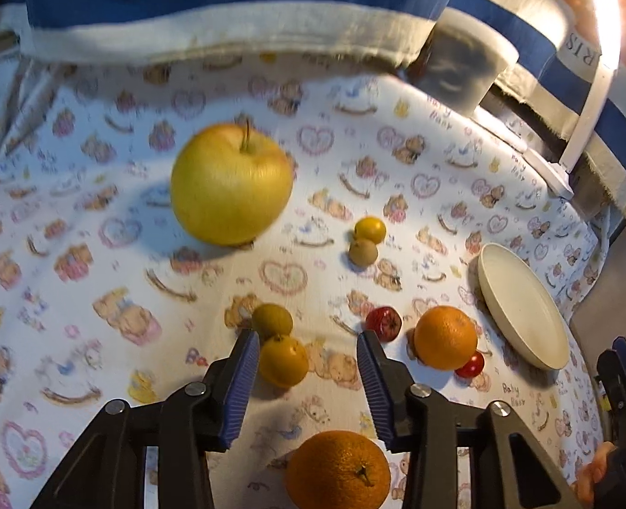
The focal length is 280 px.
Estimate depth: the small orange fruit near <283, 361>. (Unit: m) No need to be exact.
approx. 0.13 m
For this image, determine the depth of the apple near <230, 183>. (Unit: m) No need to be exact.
approx. 0.16 m
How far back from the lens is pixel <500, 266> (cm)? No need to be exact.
approx. 33 cm
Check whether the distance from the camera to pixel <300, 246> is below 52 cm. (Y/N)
Y
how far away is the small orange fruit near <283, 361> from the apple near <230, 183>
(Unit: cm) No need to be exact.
approx. 10 cm
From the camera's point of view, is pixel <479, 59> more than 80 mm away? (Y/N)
Y
